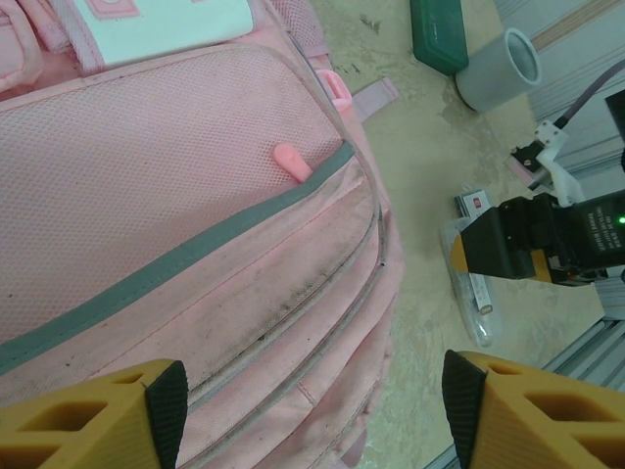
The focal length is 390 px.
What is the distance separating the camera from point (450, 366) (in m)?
0.091

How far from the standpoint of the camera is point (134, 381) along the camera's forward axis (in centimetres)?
7.9

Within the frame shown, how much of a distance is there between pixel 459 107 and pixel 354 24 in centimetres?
17.5

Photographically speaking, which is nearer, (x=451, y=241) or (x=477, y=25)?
(x=451, y=241)

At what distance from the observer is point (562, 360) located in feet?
1.599

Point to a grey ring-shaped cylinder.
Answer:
(499, 69)

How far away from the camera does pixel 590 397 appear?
68mm

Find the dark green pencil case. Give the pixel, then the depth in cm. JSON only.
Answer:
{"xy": [438, 33], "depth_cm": 45.6}

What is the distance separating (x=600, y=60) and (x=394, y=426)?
1.997 ft

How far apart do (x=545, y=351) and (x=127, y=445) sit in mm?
524

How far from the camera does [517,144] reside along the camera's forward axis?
55.4cm

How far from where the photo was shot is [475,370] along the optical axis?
0.078 metres

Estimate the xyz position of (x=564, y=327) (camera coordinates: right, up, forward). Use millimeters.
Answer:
(335, -124, 508)

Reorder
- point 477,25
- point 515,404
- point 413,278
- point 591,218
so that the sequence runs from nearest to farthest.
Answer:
point 515,404, point 591,218, point 413,278, point 477,25

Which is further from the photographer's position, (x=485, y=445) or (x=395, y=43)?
(x=395, y=43)

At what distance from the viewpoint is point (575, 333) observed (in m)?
0.518

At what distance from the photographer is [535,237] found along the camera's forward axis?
0.287 meters

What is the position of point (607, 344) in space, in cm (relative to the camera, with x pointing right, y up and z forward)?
(42.3, -15.7, 54.8)
